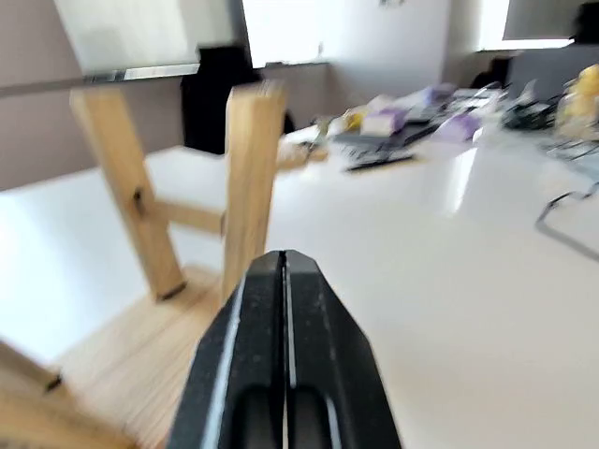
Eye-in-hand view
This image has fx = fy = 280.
Estimate depth: the spot at x=462, y=234.
Answer: 16.4 in
Which would the camera see as farther away: the spot at x=456, y=226 or the spot at x=586, y=277?
Answer: The spot at x=456, y=226
Calculate the distance from the spot at x=475, y=240 to the spot at x=400, y=157.
Answer: 14.4 in
Who's farther from the camera here, the spot at x=400, y=157 or the spot at x=549, y=253?
Answer: The spot at x=400, y=157
